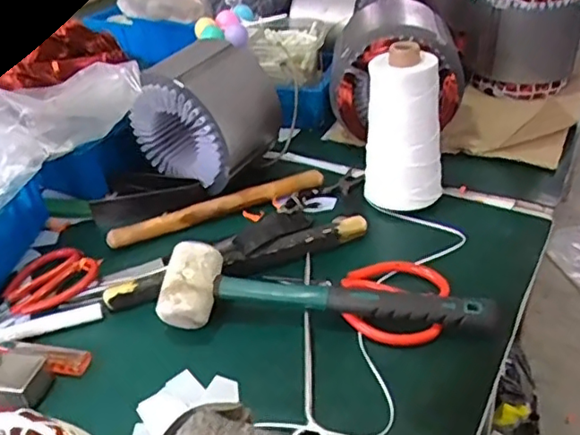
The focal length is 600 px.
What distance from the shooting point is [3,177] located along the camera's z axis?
561 millimetres

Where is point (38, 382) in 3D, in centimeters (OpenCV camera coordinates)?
(-20.3, 13.3, 48.0)

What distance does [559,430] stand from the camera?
119.7 cm

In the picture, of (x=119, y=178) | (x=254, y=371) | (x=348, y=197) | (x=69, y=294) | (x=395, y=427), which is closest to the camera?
(x=395, y=427)

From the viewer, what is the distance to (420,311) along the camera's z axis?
1.633 feet

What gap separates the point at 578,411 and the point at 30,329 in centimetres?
112.8

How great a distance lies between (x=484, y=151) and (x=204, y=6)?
18.07 inches

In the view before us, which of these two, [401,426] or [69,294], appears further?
[69,294]

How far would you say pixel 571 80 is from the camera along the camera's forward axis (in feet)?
2.54

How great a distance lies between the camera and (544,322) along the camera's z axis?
141.8cm

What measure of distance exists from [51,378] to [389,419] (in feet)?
0.92

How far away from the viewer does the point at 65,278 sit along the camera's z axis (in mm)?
592

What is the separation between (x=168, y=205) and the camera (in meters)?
0.67

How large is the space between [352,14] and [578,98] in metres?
0.32

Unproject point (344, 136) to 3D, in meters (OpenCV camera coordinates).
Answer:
(0.069, -0.103, 0.756)

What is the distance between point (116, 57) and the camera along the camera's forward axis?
30.00 inches

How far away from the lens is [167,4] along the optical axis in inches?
36.70

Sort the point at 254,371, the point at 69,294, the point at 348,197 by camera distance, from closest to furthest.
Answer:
the point at 254,371
the point at 69,294
the point at 348,197

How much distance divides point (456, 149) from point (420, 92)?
0.16 meters

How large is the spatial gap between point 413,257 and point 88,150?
380 millimetres

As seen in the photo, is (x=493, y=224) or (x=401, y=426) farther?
(x=493, y=224)

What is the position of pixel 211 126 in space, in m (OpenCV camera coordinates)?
(-0.081, -0.093, 0.613)

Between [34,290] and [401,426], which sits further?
[34,290]
